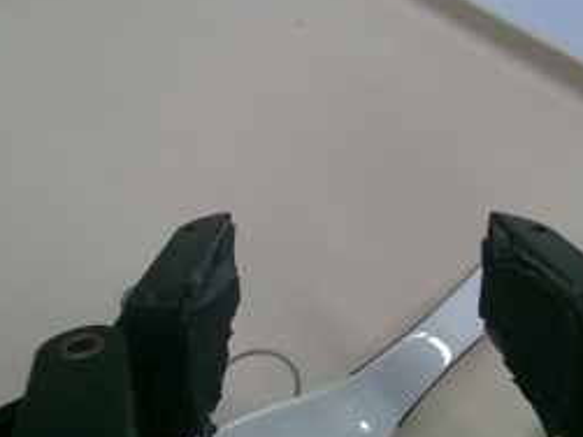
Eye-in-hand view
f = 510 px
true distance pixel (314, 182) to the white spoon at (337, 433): 8.7 cm.
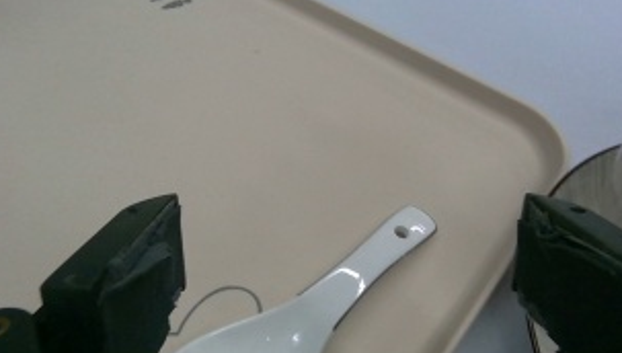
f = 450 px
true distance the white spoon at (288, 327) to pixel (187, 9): 22.1 cm.
